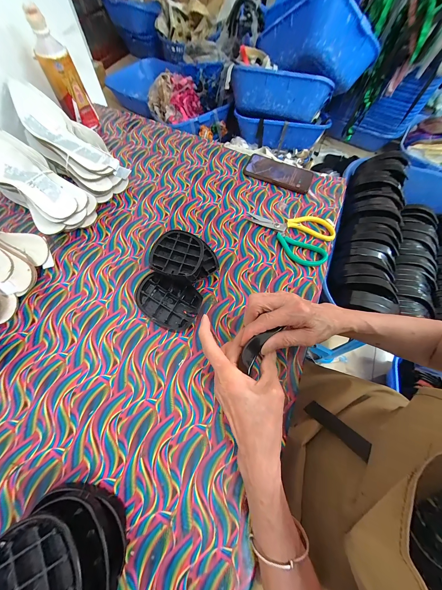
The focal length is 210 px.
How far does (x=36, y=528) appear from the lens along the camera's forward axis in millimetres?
220

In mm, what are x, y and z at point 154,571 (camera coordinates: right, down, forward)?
(-77, 318, 244)

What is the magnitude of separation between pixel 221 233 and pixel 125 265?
0.203 m

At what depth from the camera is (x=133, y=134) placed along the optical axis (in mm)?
572

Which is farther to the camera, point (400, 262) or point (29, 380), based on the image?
point (400, 262)

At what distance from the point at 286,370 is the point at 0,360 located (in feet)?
1.482

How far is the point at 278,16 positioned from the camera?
4.501 feet

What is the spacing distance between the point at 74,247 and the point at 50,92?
45.5 cm

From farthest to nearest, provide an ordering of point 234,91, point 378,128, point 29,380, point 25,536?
point 378,128, point 234,91, point 29,380, point 25,536

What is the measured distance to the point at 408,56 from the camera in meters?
1.471

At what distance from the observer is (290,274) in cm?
41.0

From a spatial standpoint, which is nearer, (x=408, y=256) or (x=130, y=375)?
(x=130, y=375)

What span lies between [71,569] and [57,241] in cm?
47.5

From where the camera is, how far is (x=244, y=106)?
53.88 inches

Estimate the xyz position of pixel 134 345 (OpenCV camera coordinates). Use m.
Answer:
(-0.142, 0.083, 0.346)

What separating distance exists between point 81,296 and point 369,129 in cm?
247.1

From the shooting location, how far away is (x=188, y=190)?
49.5 cm

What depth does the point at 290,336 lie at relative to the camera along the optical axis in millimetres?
258

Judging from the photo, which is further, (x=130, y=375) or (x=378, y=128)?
(x=378, y=128)

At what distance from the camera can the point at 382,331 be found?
309mm

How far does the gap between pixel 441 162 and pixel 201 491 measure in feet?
8.808

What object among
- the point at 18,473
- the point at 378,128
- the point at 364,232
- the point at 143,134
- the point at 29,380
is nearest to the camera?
the point at 18,473

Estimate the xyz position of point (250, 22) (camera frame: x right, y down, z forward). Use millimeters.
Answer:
(231, -2087, 1601)
